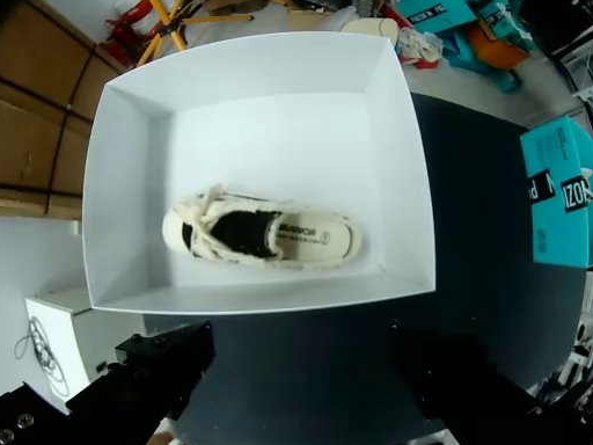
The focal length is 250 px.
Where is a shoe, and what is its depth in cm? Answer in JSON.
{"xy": [219, 225], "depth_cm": 28.2}
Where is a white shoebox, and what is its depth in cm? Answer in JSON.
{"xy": [301, 117], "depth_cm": 34.0}
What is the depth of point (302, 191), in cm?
34.1
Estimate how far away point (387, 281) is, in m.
0.277
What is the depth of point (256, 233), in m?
0.270
